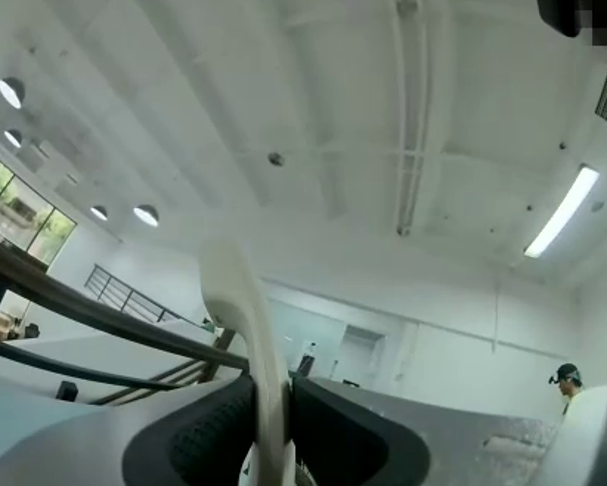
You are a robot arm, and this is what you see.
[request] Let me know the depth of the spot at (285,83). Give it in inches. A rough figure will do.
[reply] Approx. 90 inches.
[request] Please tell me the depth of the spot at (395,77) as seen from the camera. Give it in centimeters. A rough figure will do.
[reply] Approx. 197 centimeters.
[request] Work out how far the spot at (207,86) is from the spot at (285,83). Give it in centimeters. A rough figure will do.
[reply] Approx. 132 centimeters.
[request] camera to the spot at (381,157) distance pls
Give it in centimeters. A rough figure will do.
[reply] Approx. 279 centimeters.
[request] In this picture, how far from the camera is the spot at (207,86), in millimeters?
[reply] Approx. 2706 millimeters.
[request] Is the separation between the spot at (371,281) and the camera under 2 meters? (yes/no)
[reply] No.
